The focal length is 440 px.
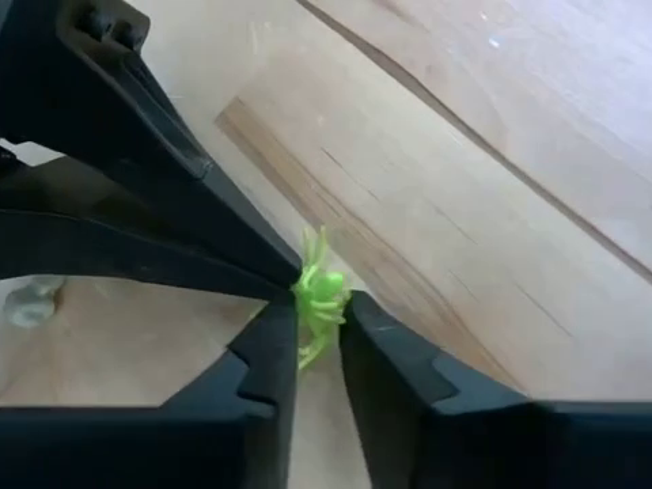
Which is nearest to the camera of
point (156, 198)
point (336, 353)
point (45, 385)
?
point (156, 198)

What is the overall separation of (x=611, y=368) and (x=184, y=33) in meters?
0.151

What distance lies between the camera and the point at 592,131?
0.105 metres

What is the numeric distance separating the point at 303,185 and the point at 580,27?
76 mm

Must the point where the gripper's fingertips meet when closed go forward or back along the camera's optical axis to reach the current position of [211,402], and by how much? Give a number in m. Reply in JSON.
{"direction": "back", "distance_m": 0.053}

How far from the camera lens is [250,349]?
2.87 inches

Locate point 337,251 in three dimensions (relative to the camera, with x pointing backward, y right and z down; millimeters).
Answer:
(-116, 3, 2)

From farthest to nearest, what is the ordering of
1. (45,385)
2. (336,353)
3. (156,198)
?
(45,385) → (336,353) → (156,198)

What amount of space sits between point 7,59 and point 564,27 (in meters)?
0.120

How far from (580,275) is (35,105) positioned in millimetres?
115

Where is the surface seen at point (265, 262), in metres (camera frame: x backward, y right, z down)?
(-0.104, -0.015, 0.004)

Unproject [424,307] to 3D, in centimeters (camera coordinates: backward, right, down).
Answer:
(-10.8, 2.3, 1.5)

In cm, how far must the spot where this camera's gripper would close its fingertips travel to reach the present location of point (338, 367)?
1.3

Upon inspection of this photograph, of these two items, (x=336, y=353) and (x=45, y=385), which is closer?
(x=336, y=353)

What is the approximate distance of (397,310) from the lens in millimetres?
110

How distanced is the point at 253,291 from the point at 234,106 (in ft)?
0.197

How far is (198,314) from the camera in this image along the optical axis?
123mm

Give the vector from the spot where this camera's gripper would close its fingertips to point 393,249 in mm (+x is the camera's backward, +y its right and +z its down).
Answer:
(-3, 16, -17)

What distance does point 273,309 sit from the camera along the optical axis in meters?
0.092

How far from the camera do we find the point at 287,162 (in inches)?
4.89

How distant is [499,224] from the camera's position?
0.107 meters

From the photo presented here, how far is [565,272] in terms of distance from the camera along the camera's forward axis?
0.334 feet

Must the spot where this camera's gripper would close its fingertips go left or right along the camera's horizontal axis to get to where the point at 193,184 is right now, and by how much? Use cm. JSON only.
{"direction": "left", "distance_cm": 2.8}

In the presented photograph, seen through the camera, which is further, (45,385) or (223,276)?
(45,385)

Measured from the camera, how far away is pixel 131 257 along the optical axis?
0.095m

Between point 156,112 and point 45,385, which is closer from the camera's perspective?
point 156,112
